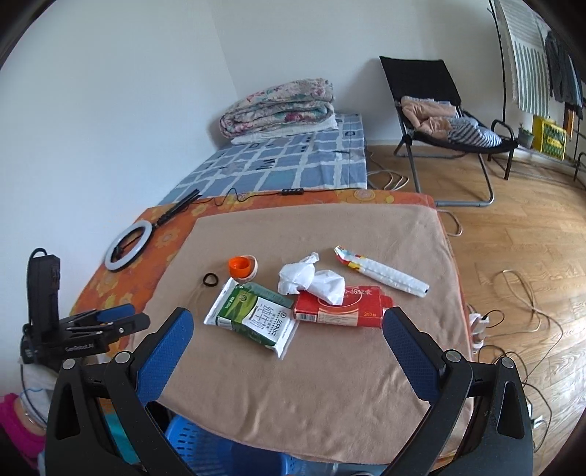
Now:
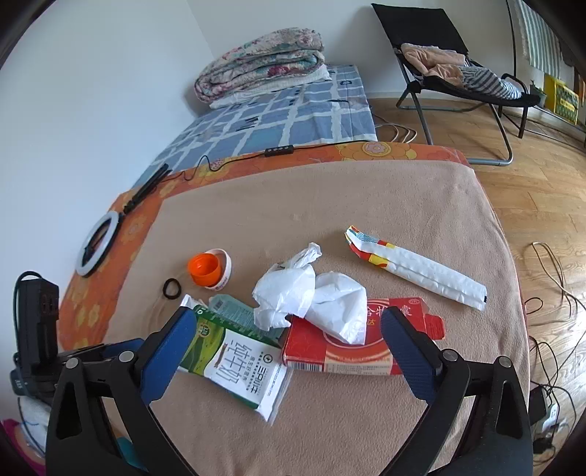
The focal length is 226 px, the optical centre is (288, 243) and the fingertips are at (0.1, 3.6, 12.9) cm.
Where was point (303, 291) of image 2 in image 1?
[307, 274]
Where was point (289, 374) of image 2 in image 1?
[296, 324]
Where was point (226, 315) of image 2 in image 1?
[257, 290]
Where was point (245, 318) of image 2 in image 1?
[269, 293]
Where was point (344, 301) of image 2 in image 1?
[330, 283]
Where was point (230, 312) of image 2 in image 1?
[259, 290]
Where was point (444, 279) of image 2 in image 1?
[397, 278]
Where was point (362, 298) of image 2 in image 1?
[341, 282]
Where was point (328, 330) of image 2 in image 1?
[320, 296]
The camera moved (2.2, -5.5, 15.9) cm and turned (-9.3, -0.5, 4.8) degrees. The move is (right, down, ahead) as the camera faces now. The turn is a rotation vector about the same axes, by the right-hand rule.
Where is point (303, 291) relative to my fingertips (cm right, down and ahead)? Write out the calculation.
Same point in image 1: (307, 274)
Lens distortion: small
Corrected for the turn = (307, 274) rotated by (9.3, 0.5, -4.8) degrees = (310, 235)
Parallax in y = 235 − 291 = -56 px
Pixels from centre = 235 − 243 = -8 px
Depth = (focal length × move down − pixels from centre × move ahead) / parallax = (226 × (-5.5) − (-8) × 15.9) / (-56) = (-1243 − (-127.2)) / (-56) = -1115.8 / (-56) = 19.9 cm
Right of the camera = (x − centre x) × depth / focal length = (303 − 288) × 19.9 / 226 = 1.3 cm
Down from the camera = (y − centre y) × depth / focal length = (291 − 243) × 19.9 / 226 = 4.2 cm
From the fingertips = (right, down, depth) − fingertips = (1.3, 4.2, 19.9) − (0.1, 3.6, 12.9) = (1.2, 0.6, 7.0) cm
If I closed now, would that point be between the fingertips? no
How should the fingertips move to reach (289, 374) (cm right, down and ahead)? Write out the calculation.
Same point in image 1: (296, 324)
Lens distortion: too large to triangulate
Estimated depth ≈ 19.3 cm
Right of the camera ≈ 0.1 cm
Down from the camera ≈ 12.8 cm
From the fingertips = (right, down, depth) − fingertips = (0.1, 12.8, 19.3) − (0.1, 3.6, 12.9) = (0.0, 9.2, 6.4) cm
If I closed now, would that point be between the fingertips? no
